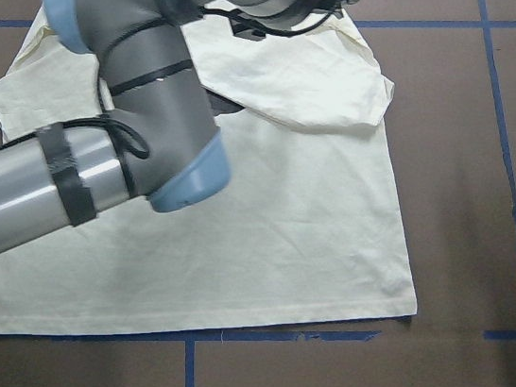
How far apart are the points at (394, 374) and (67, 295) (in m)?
0.383
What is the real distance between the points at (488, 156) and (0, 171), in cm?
61.3
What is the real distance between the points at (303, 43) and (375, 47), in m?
0.097
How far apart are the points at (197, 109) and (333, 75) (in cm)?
38.4
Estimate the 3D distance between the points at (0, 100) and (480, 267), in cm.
62.8
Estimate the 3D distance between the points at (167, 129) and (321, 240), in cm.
35.7
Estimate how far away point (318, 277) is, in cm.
77.8
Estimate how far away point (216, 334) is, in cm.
76.0
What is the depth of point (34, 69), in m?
0.866
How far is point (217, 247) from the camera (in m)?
0.791
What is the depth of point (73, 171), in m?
0.494
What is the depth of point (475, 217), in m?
0.810
